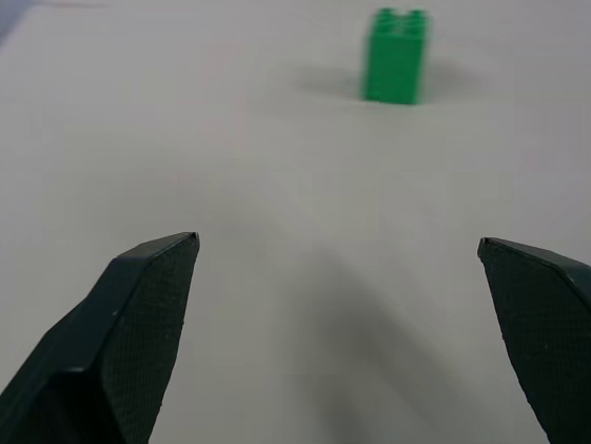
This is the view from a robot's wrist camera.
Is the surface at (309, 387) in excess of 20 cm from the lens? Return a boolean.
False
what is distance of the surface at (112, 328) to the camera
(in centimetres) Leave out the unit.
6.1
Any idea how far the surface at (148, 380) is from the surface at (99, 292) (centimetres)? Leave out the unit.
1.7
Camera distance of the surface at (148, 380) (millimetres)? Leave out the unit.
71
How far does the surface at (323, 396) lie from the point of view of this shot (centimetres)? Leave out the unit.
11.1
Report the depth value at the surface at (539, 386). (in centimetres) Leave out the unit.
7.3
